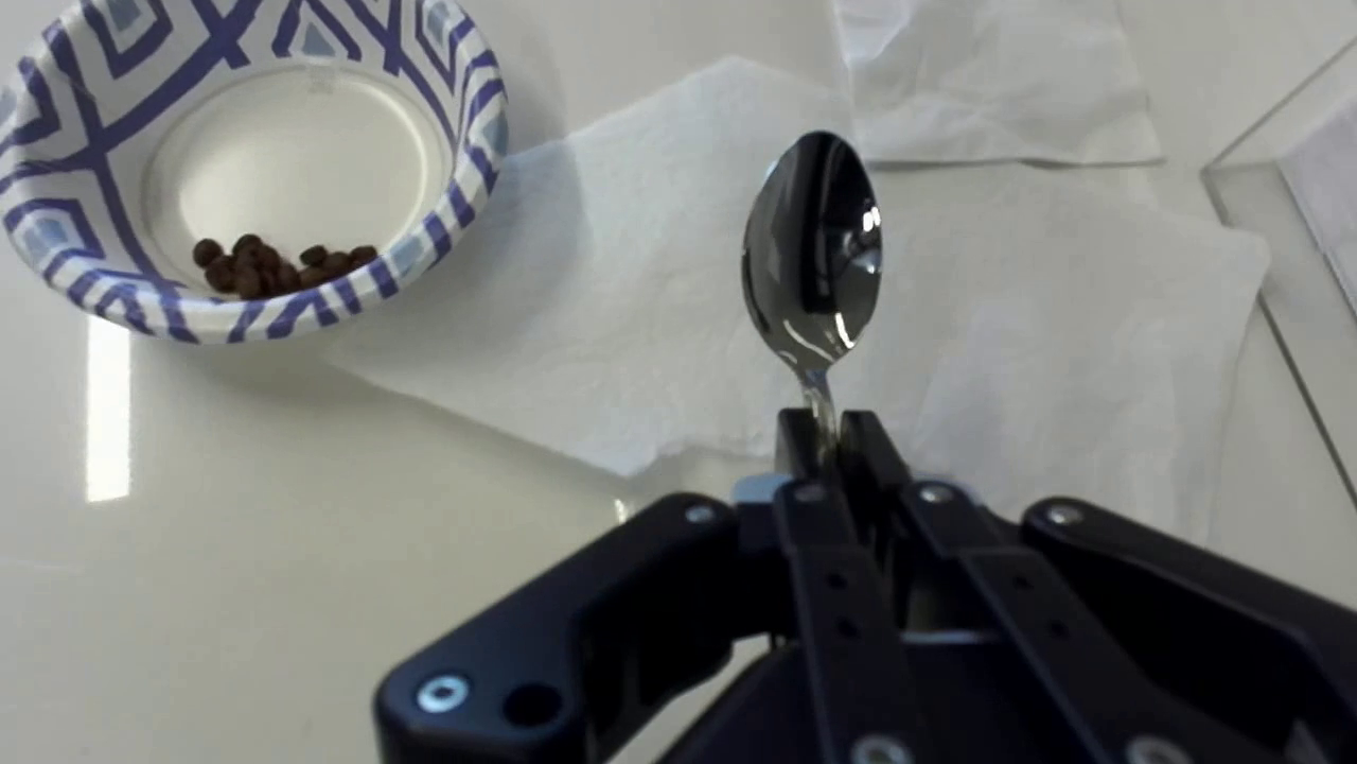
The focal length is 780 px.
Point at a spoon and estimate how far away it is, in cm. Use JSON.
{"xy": [812, 248], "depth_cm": 17.6}
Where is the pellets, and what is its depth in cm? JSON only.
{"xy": [248, 265], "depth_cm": 25.4}
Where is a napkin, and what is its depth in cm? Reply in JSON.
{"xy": [636, 297], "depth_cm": 26.8}
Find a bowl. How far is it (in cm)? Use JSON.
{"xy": [297, 159], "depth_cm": 27.4}
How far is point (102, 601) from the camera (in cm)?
22.3
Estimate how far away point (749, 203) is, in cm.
28.3
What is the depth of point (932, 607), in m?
0.112
